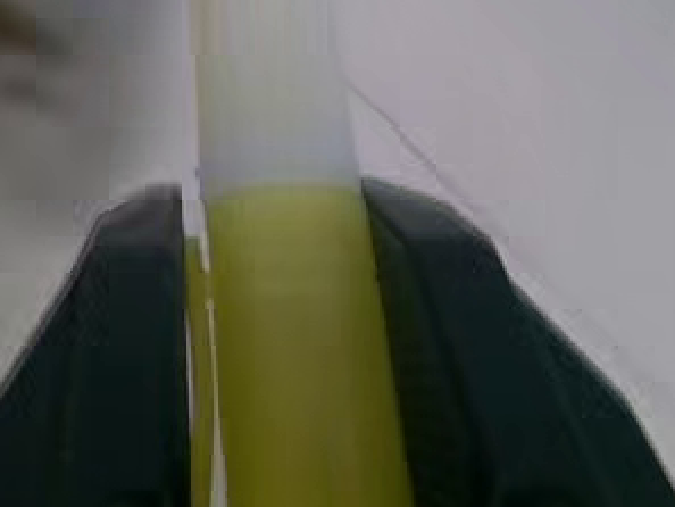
Could you estimate how far the point at [439, 314] is from the camera in mm? Answer in JSON. -> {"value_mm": 73}
How much distance separates the camera from the point at [364, 328] in mm? Answer in JSON. -> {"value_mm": 81}
Distance of the point at [439, 314] relative to the point at [260, 283] in mm? Answer in JSON. -> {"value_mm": 18}
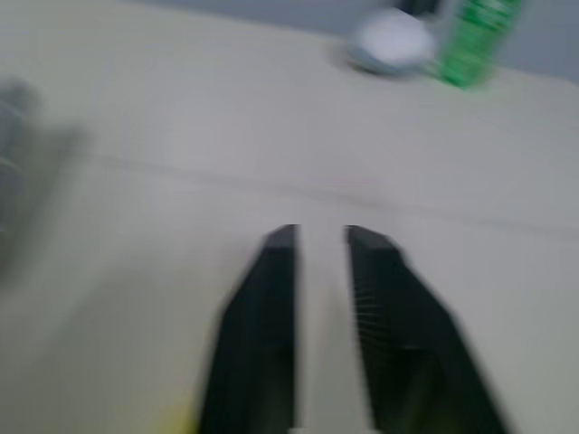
Could you estimate how far the point at [47, 227] is from the camera in mm? Answer in JSON. -> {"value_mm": 174}
How much distance separates the camera from the point at [76, 173] in mm? Answer in JSON. -> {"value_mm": 206}
Distance of the point at [47, 227] relative to the point at [234, 297] in mm? Answer in JSON. -> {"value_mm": 148}
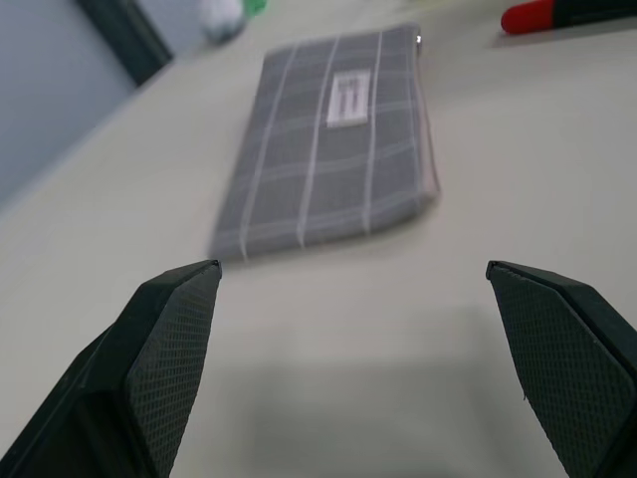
Could you estimate how far the point at [585, 306] is from the camera in mm? Answer in JSON. -> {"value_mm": 68}
How much distance separates the camera from the point at [339, 160] in mm? Answer in JSON. -> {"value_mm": 213}
Distance of the point at [209, 305] relative to the point at [339, 160] in mm? Answer in JSON. -> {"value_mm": 137}
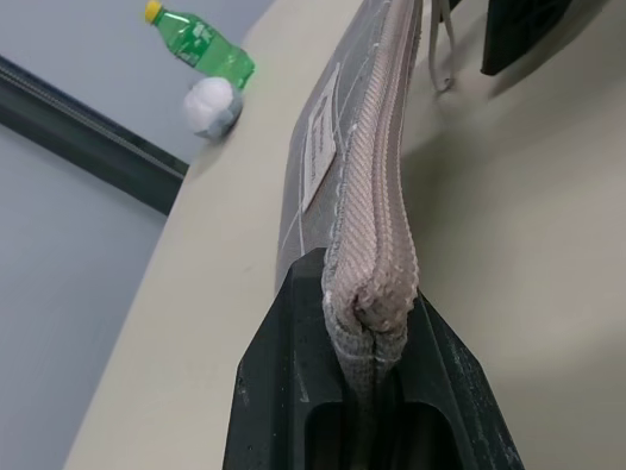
Could you estimate how far the point at [381, 352] is from the camera in mm? Answer in JSON. -> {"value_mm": 63}
How much distance separates the camera from the point at [161, 192] in mm? Answer in JSON. -> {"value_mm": 844}
Distance of the point at [161, 192] relative to the point at [530, 225] in mm? Answer in JSON. -> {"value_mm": 772}
